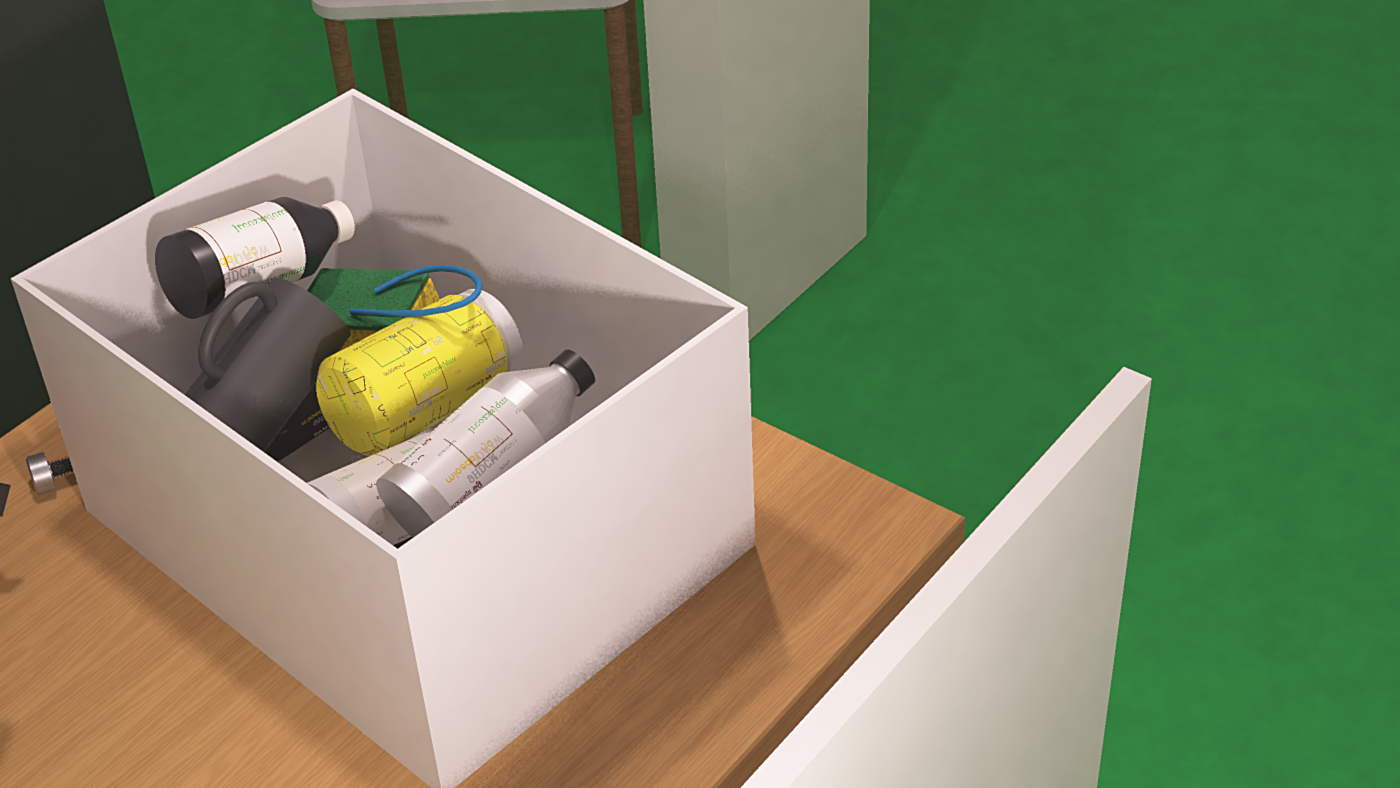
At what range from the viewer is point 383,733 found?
1.379 m

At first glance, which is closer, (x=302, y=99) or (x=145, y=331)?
(x=145, y=331)

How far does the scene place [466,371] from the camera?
145.3cm

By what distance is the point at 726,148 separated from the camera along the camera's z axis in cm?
273.1

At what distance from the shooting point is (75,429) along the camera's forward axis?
1497 millimetres

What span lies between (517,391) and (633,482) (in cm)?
9.5

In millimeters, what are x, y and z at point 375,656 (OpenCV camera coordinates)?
(-202, 164, 1318)

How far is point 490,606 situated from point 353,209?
450mm

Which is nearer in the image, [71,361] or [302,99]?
[71,361]

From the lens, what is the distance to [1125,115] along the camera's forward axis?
336.6 centimetres

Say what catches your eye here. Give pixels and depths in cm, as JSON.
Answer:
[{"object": "bottle", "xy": [483, 440], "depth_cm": 134.9}]

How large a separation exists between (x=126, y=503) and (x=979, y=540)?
2.048 ft

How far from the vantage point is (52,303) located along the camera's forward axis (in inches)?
55.41

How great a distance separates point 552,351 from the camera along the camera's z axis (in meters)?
1.570

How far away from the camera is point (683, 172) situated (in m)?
2.803

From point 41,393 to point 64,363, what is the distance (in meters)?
0.609

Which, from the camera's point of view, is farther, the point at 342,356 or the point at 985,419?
the point at 985,419

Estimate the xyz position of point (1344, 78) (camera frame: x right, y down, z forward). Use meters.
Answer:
(1.041, -0.510, 3.419)
